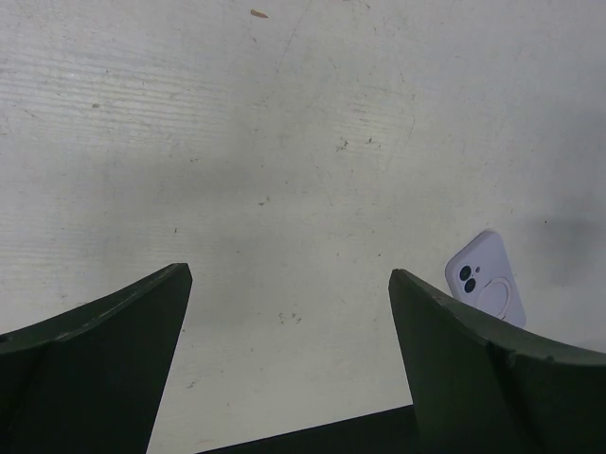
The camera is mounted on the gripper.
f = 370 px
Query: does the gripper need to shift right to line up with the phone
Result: yes
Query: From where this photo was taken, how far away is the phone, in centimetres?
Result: 40.6 cm
